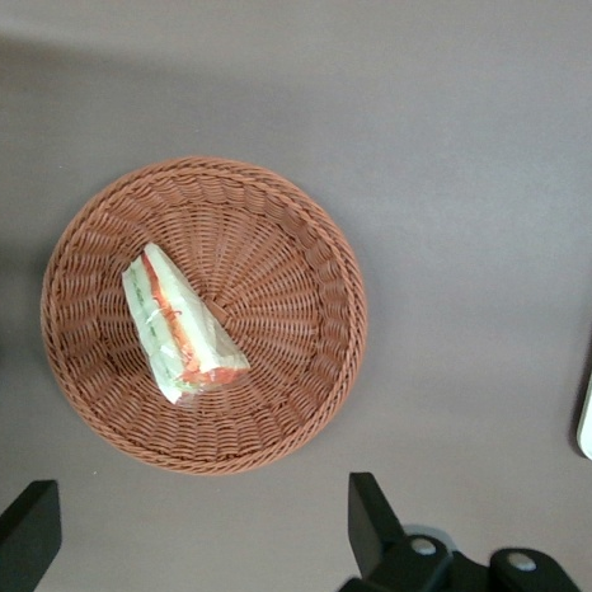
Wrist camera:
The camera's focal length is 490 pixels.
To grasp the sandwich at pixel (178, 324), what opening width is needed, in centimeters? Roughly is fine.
6 cm

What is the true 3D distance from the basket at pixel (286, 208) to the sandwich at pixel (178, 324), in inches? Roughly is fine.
6 in

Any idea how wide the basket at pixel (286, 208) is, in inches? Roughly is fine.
12 in

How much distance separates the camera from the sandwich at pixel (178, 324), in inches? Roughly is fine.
16 in

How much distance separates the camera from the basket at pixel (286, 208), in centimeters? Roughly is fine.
44 cm

